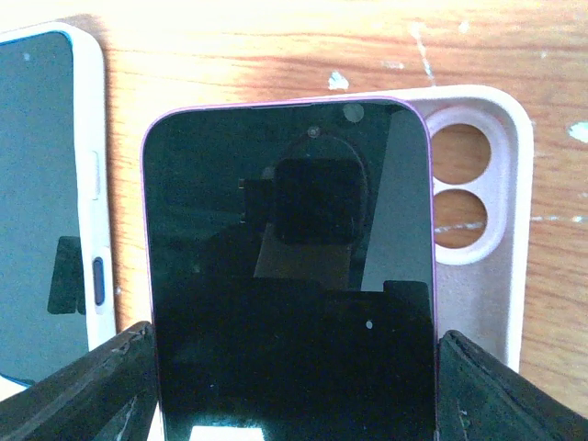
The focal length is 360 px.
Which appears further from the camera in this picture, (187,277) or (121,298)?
(121,298)

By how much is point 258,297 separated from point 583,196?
0.279 ft

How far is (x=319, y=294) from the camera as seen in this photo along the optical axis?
87 millimetres

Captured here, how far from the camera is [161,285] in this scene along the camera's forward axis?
0.092 m

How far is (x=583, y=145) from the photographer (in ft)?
0.289

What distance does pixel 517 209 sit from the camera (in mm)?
93

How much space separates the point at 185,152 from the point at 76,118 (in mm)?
67

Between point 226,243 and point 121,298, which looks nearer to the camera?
point 226,243

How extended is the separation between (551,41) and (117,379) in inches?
5.06

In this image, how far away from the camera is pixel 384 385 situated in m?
0.085

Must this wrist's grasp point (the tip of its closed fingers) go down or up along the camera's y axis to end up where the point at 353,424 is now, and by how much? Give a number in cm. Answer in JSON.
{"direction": "down", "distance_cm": 1.7}

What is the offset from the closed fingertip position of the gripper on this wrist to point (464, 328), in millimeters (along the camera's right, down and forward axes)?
(47, -1, 6)

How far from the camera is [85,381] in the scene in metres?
0.064

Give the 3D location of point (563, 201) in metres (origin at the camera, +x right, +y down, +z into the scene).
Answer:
(0.069, -0.004, 0.091)

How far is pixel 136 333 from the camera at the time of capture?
3.29 inches

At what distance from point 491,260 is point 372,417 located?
5.2 centimetres

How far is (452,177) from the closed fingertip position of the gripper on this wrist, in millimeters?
61

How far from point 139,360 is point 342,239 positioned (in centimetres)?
5.6

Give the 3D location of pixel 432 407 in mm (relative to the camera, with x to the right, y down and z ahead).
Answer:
(33, 45, 84)

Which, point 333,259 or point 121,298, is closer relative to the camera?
point 333,259

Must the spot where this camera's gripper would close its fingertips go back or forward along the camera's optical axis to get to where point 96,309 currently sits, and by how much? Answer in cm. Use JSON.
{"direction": "forward", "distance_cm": 4.2}

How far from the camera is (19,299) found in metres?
0.153

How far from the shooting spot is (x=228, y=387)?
90 mm

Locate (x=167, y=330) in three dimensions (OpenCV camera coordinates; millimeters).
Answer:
(-32, 29, 92)

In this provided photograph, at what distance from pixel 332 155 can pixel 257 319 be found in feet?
0.144
